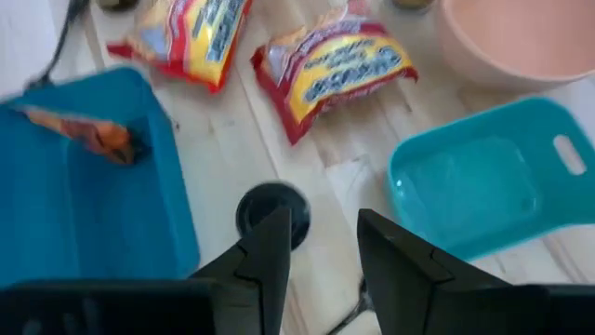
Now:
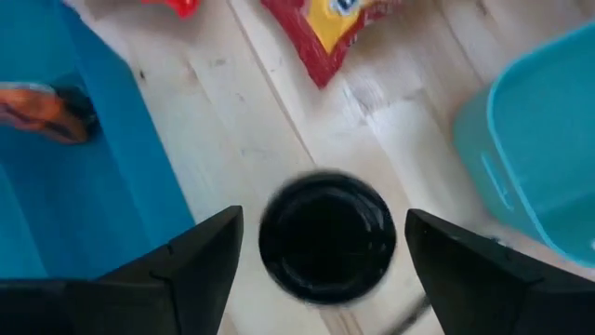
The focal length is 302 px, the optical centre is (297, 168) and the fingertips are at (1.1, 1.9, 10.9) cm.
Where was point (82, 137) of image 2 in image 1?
[131, 161]
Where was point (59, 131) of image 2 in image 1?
[119, 156]
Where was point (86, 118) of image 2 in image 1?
[136, 149]
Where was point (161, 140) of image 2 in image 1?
[182, 170]
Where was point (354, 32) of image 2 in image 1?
[315, 112]
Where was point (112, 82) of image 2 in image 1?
[161, 127]
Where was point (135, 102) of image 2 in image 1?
[171, 143]
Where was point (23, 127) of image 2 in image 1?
[99, 151]
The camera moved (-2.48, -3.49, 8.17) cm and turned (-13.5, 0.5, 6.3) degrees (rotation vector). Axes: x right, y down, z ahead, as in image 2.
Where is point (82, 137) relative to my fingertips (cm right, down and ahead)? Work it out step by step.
In image 1: (131, 161)
Lens distortion: small
Without the rotation = (131, 161) rotated by (13.5, -0.5, -6.3) degrees = (119, 107)
Parallax in x = 119 - 82 = 37 px
Pixels from centre = 119 - 297 = -178 px
Depth = (focal length × move right - pixels from centre × move ahead) / parallax = (302 × (-2.48) - (-178) × 8.17) / 37 = (-748.96 - (-1454.26)) / 37 = 705.3 / 37 = 19.1 cm
Right of the camera ≈ -13.7 cm
Down from the camera ≈ -2.0 cm
From the fingertips = (right, down, depth) - fingertips = (-13.7, -2.0, 19.1) - (1.1, 1.9, 10.9) = (-14.8, -3.9, 8.2) cm
Between the fingers? no
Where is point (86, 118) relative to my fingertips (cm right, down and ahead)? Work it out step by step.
In image 1: (136, 149)
Lens distortion: small
Without the rotation = (136, 149) rotated by (13.5, -0.5, -6.3) degrees = (121, 94)
Parallax in x = 121 - 86 = 35 px
Pixels from centre = 121 - 297 = -176 px
Depth = (focal length × move right - pixels from centre × move ahead) / parallax = (302 × (-2.48) - (-176) × 8.17) / 35 = (-748.96 - (-1437.92)) / 35 = 688.96 / 35 = 19.7 cm
Right of the camera = (x - centre x) × depth / focal length = (86 - 297) × 19.7 / 302 = -13.8 cm
Down from the camera = (y - centre y) × depth / focal length = (118 - 168) × 19.7 / 302 = -3.3 cm
From the fingertips = (right, down, depth) - fingertips = (-13.8, -3.3, 19.7) - (1.1, 1.9, 10.9) = (-14.9, -5.2, 8.8) cm
Between the fingers? no
